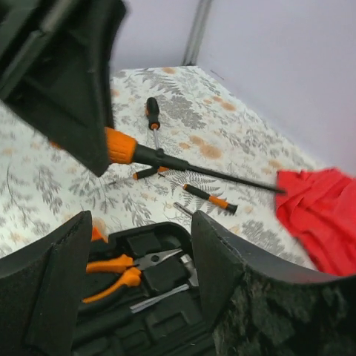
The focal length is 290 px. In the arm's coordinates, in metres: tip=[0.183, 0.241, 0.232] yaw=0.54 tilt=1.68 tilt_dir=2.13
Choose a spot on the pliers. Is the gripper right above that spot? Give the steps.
Pliers: pixel (121, 271)
Spot straight below the gripper: (112, 344)
Gap right in the image: about 0.004 m
Gap up in the image: about 0.084 m
Image right, in the arm's axes = (cos(yaw), sin(yaw)) = (cos(0.54), sin(0.54)) = (0.858, 0.514)
Image up, in the arm's axes = (-sin(yaw), cos(yaw)) = (-0.514, 0.858)
Move = gap right * image right + gap up * image up = 0.004 * (0.858, 0.514) + 0.084 * (-0.514, 0.858) = (-0.040, 0.074) m
Goal = tip + move = (0.183, 0.241) + (-0.040, 0.074) = (0.143, 0.315) m
Distance to move = sqrt((-0.040)^2 + 0.074^2) = 0.084 m
Lined up (within 0.02 m)? 0.084 >= 0.02, so no
